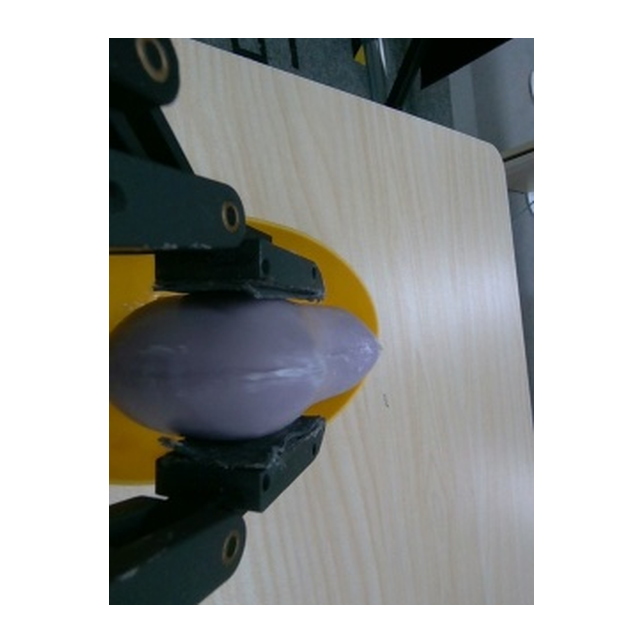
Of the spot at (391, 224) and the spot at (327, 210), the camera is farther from the spot at (391, 224).
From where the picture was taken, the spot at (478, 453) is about 30.7 cm away.
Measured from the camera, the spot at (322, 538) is 20.1 cm away.
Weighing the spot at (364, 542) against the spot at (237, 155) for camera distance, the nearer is the spot at (237, 155).
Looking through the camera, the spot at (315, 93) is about 21.5 cm away.
